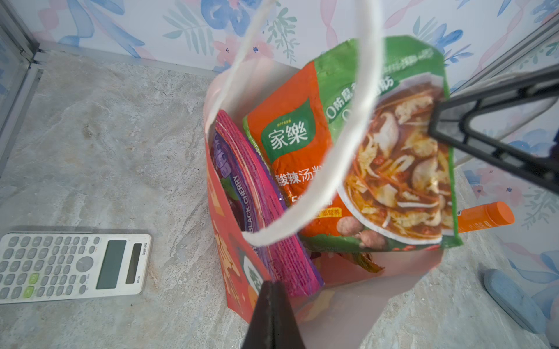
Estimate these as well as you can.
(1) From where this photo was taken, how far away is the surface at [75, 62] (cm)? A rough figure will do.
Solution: 38 cm
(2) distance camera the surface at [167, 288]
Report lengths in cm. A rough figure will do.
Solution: 30 cm
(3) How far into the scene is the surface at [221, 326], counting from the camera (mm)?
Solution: 298 mm
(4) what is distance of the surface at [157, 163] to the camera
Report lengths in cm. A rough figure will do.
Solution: 36 cm
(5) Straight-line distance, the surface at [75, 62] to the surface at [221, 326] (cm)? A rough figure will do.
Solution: 53 cm
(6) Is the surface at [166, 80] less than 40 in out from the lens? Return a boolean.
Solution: true
